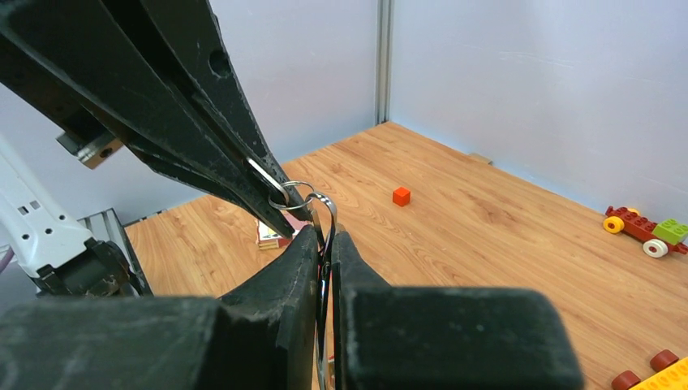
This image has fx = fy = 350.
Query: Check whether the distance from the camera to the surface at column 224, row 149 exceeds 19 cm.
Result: no
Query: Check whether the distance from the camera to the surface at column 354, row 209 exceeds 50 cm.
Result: yes
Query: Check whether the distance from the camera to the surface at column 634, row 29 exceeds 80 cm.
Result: no
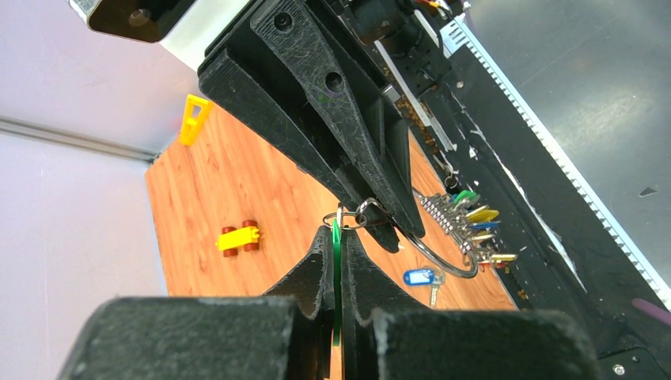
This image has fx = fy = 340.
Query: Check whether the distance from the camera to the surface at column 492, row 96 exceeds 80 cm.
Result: no
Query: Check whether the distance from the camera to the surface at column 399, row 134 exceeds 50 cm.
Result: no
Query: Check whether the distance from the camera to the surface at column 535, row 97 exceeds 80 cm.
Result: no
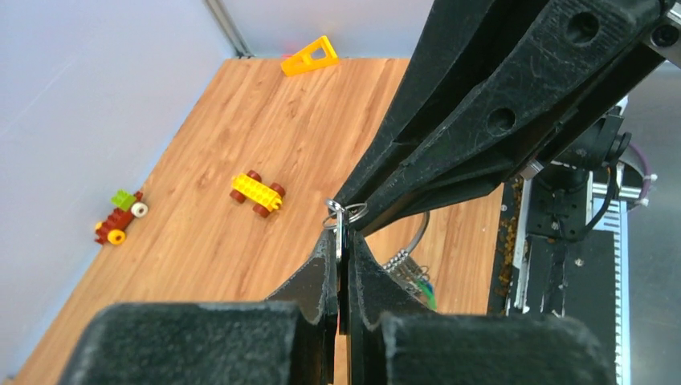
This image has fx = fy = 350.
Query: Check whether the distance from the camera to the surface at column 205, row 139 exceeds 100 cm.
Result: no
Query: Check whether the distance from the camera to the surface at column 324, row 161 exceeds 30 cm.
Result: yes
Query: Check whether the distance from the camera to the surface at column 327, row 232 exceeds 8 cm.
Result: yes
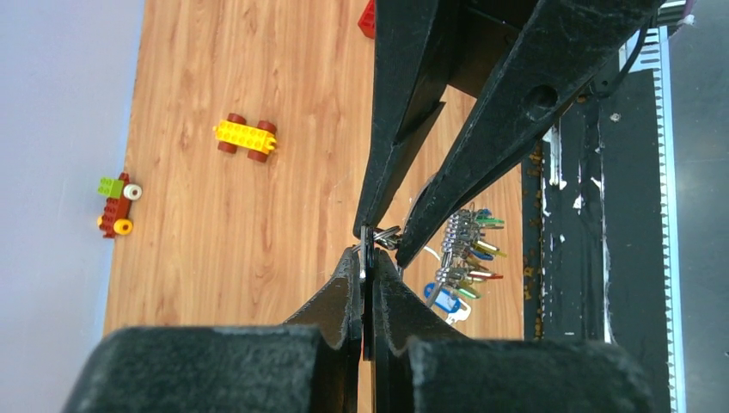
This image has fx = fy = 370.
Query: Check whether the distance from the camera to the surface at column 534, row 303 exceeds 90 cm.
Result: no
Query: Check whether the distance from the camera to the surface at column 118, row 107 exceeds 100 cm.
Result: no
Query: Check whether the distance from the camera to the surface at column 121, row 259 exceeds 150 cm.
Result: no
